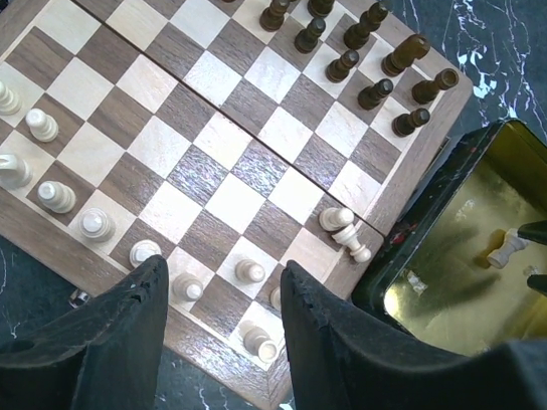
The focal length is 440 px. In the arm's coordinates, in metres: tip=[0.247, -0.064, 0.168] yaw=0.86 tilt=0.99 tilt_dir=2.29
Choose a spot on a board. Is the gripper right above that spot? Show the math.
Board: pixel (158, 162)
Going straight down, the gripper lands at: (184, 264)
Gap right in the image ≈ -0.017 m
Gap up in the image ≈ 0.064 m
Image right, in the arm's axes = (cos(yaw), sin(yaw)) = (cos(0.86), sin(0.86)) = (0.652, 0.758)
Image up, in the arm's axes = (-sin(yaw), cos(yaw)) = (-0.758, 0.652)
Move = gap right × image right + gap up × image up = -0.017 × (0.652, 0.758) + 0.064 × (-0.758, 0.652) = (-0.060, 0.029) m
New position = tip + move = (0.247, -0.064) + (-0.060, 0.029) = (0.187, -0.035) m
Distance to move = √((-0.060)² + 0.029²) = 0.067 m
Lined up (within 0.02 m)? 0.067 ≥ 0.02, so no
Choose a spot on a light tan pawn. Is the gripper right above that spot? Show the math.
Light tan pawn: pixel (57, 199)
Going straight down, the gripper lands at: (184, 264)
Gap right in the image ≈ -0.074 m
Gap up in the image ≈ 0.037 m
Image right, in the arm's axes = (cos(yaw), sin(yaw)) = (cos(0.86), sin(0.86)) = (0.652, 0.758)
Image up, in the arm's axes = (-sin(yaw), cos(yaw)) = (-0.758, 0.652)
Move = gap right × image right + gap up × image up = -0.074 × (0.652, 0.758) + 0.037 × (-0.758, 0.652) = (-0.076, -0.032) m
New position = tip + move = (0.247, -0.064) + (-0.076, -0.032) = (0.171, -0.096) m
Distance to move = √((-0.076)² + (-0.032)²) = 0.082 m
Lined up (within 0.02 m)? 0.082 ≥ 0.02, so no
